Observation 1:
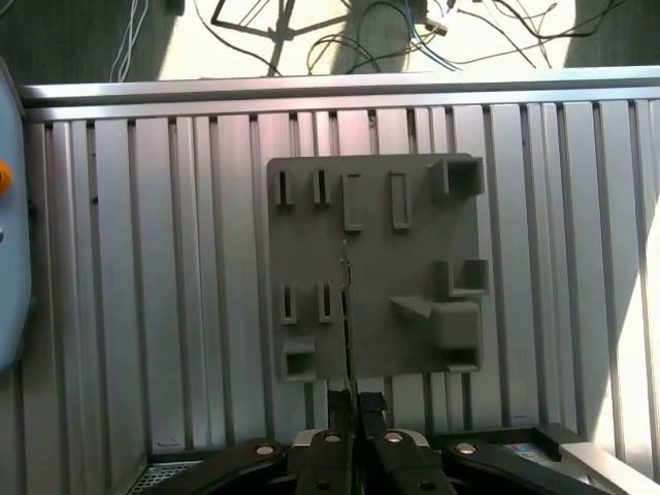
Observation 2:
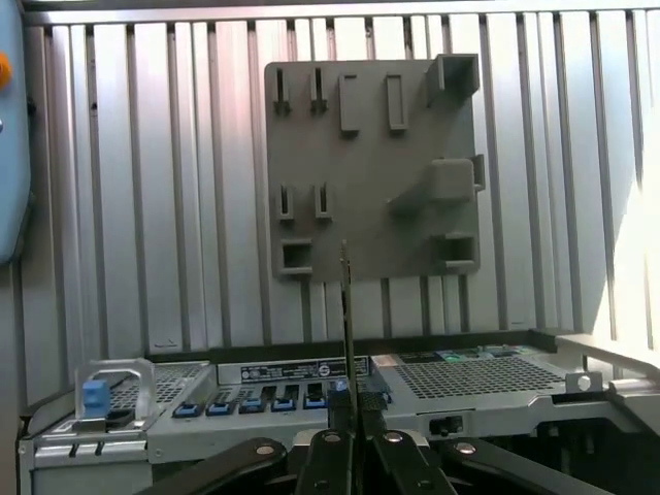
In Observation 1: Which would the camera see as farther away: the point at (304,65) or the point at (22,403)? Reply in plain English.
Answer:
The point at (304,65) is farther.
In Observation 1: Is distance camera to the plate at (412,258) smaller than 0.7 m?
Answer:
Yes
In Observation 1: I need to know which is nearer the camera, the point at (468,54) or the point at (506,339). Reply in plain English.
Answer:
The point at (506,339) is nearer the lens.
